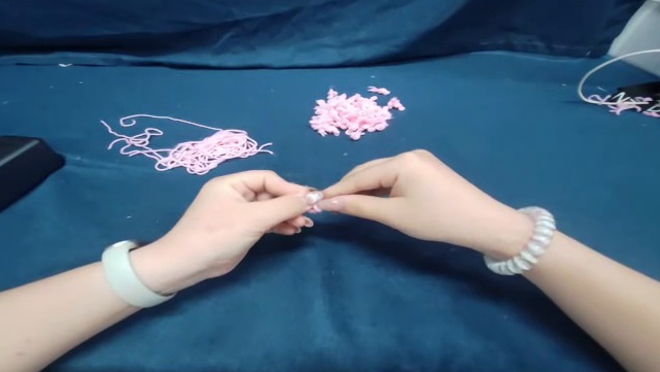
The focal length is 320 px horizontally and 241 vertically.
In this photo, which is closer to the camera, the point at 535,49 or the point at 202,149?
the point at 202,149

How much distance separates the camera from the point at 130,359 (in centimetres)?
22.2

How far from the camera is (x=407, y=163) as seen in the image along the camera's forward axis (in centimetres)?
20.4

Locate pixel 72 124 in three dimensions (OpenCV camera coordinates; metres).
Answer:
(-0.370, -0.116, 0.437)

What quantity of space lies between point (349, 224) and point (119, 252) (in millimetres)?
175

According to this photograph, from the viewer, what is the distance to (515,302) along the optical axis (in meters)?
0.258

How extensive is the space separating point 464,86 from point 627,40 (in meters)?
0.343

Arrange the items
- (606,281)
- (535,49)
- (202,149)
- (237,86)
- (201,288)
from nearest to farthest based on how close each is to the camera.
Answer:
(606,281) < (201,288) < (202,149) < (237,86) < (535,49)

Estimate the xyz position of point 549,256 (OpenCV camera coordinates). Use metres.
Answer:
(0.122, 0.051, 0.194)

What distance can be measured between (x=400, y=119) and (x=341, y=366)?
364 mm

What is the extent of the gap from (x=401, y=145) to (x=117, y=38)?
69.2cm

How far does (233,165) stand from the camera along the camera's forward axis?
0.376 meters

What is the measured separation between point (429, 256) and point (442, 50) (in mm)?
556

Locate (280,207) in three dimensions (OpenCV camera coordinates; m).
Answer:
(-0.035, 0.019, 0.225)

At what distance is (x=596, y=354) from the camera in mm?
233

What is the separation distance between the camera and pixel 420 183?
198 millimetres

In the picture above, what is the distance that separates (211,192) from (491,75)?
0.567 m

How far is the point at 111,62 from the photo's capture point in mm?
598

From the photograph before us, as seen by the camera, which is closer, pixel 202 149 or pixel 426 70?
pixel 202 149

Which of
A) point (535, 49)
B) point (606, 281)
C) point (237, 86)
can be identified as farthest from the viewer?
point (535, 49)

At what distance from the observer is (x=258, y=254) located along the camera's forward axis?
277 mm

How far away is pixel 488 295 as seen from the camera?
261 mm

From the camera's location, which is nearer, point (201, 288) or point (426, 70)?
point (201, 288)
